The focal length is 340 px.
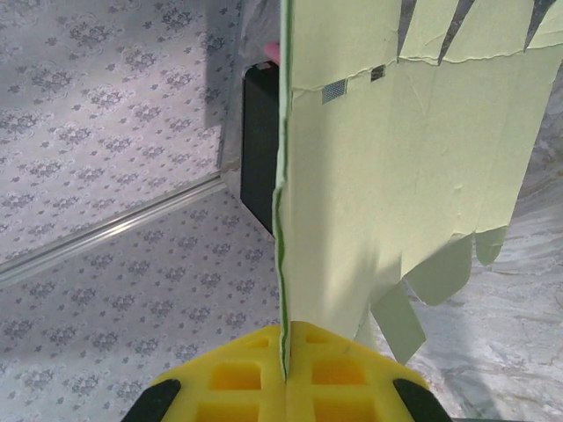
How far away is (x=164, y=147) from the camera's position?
0.752 metres

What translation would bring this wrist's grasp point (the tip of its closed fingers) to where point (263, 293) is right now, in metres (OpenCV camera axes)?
(-0.049, 0.170, 0.771)

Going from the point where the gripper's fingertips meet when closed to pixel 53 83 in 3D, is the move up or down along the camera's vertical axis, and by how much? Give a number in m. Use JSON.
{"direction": "up", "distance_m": 0.221}

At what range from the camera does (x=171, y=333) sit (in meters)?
0.774

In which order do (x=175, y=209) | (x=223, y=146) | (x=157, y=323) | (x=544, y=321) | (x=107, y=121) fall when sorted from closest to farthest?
(x=544, y=321) < (x=107, y=121) < (x=157, y=323) < (x=223, y=146) < (x=175, y=209)

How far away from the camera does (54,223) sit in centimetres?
73.6

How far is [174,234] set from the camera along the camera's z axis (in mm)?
890

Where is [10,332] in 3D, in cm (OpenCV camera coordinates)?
(-56.7, 25.3, 70.8)

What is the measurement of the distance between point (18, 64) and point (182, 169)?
43.4 cm

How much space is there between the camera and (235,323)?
81.4 cm

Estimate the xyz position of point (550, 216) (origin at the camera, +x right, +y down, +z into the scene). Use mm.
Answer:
(247, 5, 313)

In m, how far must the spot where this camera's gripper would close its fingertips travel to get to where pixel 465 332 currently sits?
0.461

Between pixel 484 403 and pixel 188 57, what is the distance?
0.718 metres

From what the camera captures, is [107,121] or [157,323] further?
[157,323]

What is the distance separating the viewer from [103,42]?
1.599 ft

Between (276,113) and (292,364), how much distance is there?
1.446ft

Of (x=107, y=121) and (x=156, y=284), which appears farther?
(x=156, y=284)

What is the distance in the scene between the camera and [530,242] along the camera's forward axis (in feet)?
1.107

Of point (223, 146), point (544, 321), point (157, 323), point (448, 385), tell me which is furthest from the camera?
point (223, 146)

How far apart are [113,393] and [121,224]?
379mm

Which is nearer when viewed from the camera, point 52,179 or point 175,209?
point 52,179

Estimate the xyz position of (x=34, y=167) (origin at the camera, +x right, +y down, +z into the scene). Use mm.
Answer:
(-430, -76, 589)

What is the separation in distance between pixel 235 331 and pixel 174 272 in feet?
0.678

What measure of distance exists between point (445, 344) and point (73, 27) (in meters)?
0.680

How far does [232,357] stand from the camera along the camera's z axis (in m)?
0.073

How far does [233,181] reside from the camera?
88.3 centimetres

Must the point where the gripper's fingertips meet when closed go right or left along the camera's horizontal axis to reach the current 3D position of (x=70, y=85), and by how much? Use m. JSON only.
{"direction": "left", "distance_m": 0.319}
